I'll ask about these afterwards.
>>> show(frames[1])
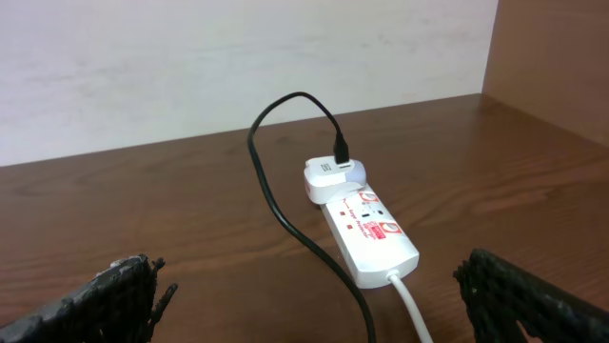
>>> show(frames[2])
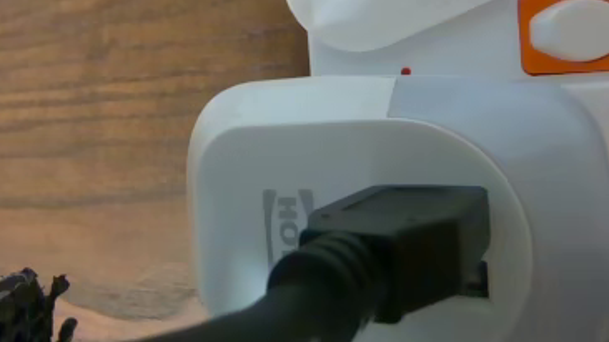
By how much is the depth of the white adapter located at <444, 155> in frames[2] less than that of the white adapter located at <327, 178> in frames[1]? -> 0.268 m
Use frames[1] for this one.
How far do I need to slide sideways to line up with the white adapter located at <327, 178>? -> 0.027 m right
